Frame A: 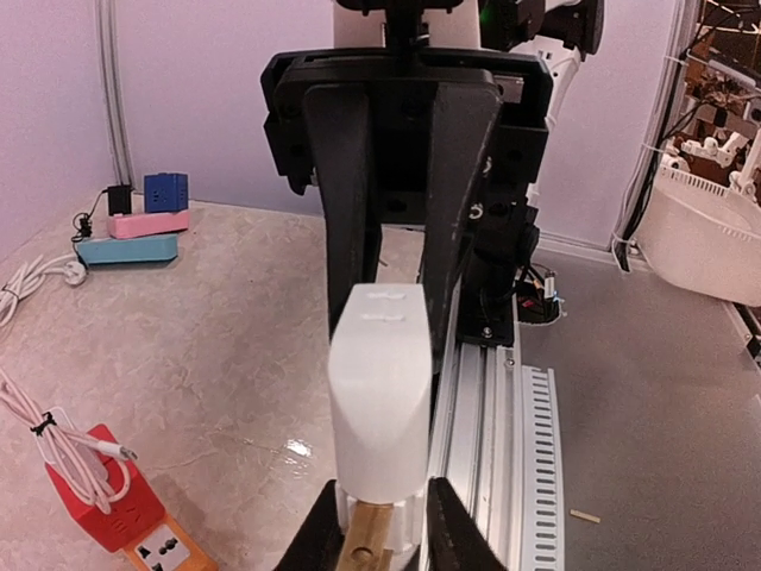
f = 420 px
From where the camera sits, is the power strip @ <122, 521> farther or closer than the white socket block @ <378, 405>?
farther
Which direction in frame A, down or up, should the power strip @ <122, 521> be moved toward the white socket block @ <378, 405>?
up
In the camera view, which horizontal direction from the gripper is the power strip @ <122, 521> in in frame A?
left
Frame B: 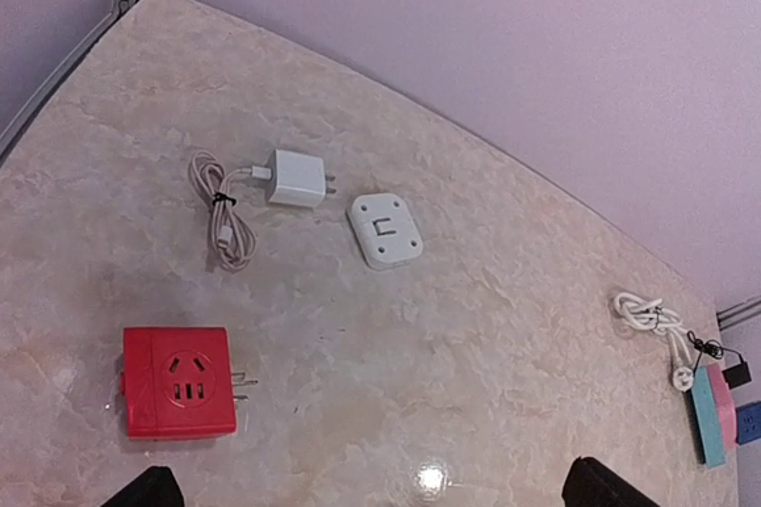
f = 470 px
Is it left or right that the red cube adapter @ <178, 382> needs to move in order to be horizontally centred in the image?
right
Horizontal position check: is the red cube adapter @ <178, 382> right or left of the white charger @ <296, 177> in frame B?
left
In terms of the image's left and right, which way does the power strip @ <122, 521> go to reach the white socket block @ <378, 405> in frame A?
right
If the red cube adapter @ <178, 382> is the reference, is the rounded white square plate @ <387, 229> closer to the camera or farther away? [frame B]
farther
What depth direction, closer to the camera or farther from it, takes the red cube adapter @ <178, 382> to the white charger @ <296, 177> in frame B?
farther
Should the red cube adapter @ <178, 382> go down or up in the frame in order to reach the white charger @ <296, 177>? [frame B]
up
